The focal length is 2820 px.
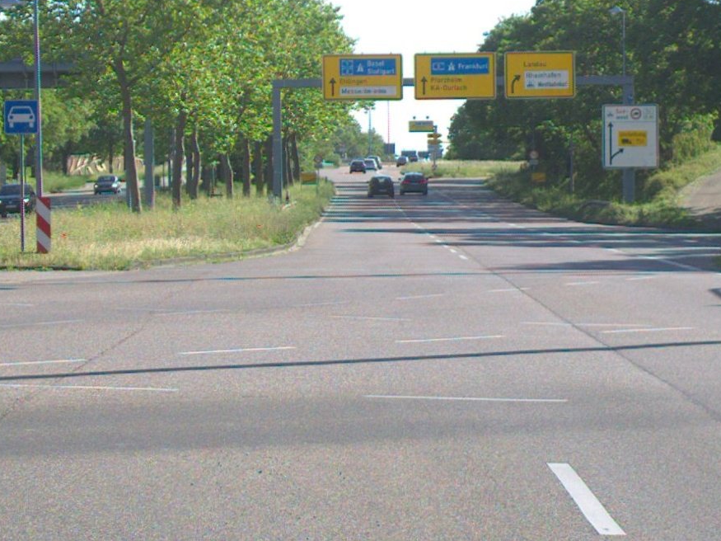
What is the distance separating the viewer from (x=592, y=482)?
1484 centimetres

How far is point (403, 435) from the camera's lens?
56.7ft

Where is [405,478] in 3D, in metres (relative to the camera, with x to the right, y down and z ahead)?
(0.24, 1.10, 14.99)

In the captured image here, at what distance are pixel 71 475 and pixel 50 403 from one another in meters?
4.72

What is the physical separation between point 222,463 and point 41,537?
10.2ft

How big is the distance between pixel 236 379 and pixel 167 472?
689cm

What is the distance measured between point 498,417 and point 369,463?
10.1 ft

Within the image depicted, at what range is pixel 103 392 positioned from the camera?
20.4 metres

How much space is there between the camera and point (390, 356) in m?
25.3

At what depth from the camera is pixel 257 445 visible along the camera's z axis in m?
16.7

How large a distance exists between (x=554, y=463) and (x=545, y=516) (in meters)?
2.45

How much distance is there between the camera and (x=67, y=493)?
14.2 metres

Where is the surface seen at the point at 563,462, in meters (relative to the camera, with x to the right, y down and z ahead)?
(1.13, 1.06, 15.81)

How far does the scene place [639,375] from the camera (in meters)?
22.6

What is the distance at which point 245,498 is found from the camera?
1393 cm

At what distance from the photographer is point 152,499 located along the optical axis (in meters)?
13.9

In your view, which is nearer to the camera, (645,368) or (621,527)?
(621,527)

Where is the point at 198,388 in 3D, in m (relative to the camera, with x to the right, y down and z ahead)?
(-1.21, 0.87, 21.12)

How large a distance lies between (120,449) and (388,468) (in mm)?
1904
